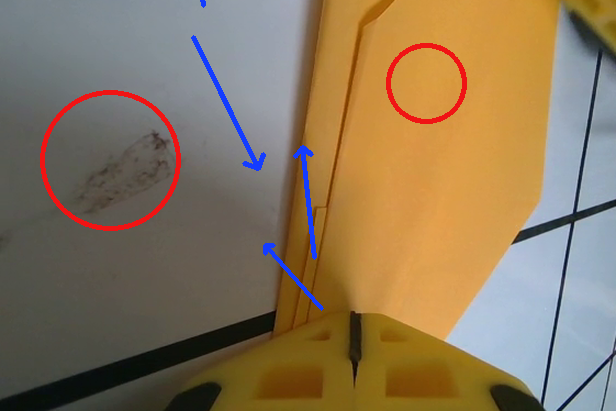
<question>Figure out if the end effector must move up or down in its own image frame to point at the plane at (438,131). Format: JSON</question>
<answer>{"value": "up"}</answer>
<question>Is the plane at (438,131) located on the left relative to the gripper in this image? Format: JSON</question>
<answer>{"value": false}</answer>
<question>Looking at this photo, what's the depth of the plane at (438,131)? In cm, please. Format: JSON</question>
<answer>{"value_cm": 10.1}</answer>
